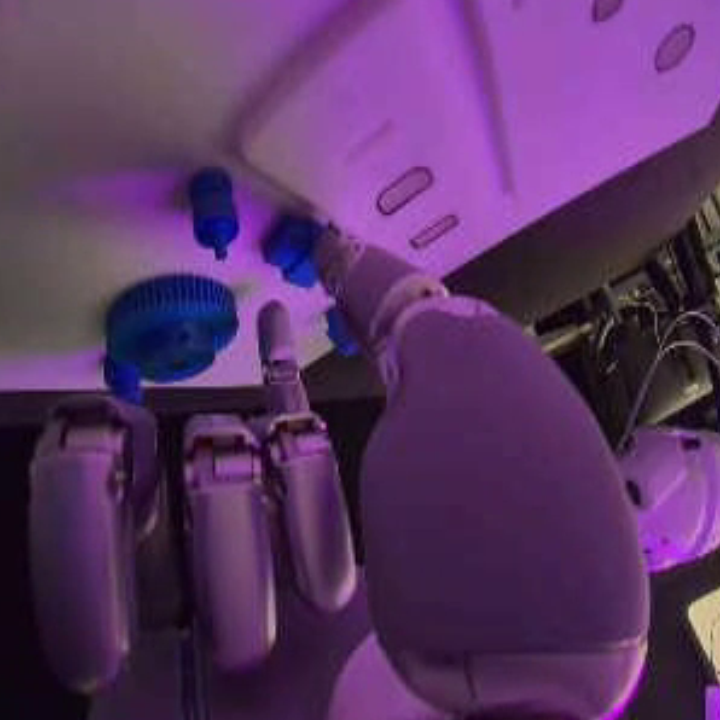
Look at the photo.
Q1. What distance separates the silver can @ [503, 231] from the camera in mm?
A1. I don't see any silver can in this image.

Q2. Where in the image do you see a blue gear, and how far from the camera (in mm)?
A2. [172, 322], 120 millimeters

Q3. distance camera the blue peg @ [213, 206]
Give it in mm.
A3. Somewhere near 83 millimeters.

